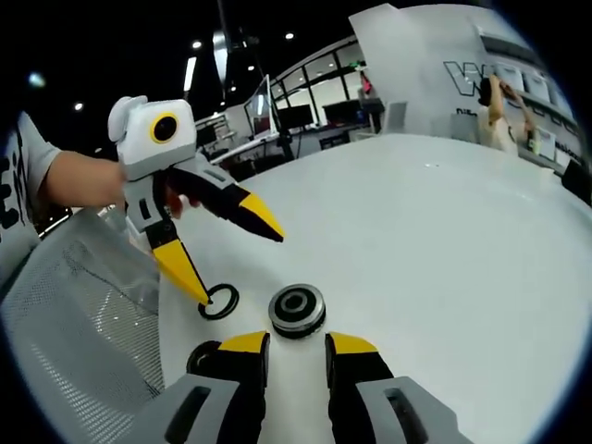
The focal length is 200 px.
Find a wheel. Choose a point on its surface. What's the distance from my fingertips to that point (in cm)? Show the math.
Where the fingertips would meet: pixel (303, 325), depth ≈ 12.5 cm
Wheel: pixel (296, 310), depth ≈ 12.9 cm
Ahead = object depth − fingertip depth = 12.9 − 12.5 = 0.4 cm
Right of the fingertips ≈ -0.5 cm
Down from the fingertips ≈ -1.1 cm
Straight-line distance = √(ahead² + right² + down²) = √(0.4² + (-0.5)² + (-1.1)²) = 1.3 cm
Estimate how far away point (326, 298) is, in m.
0.156
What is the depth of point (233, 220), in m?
0.174
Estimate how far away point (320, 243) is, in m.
0.222
